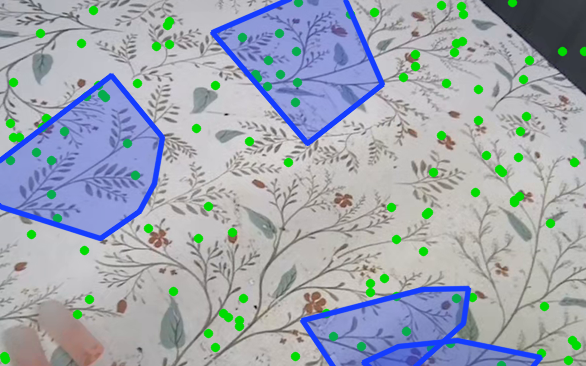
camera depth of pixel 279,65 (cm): 47.0
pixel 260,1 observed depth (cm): 52.6
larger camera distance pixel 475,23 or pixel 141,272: pixel 475,23
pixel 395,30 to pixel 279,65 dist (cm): 14.9
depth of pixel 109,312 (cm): 28.5
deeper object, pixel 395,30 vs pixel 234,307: pixel 395,30
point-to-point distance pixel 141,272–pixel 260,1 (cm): 30.8
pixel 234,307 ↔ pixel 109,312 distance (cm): 7.2
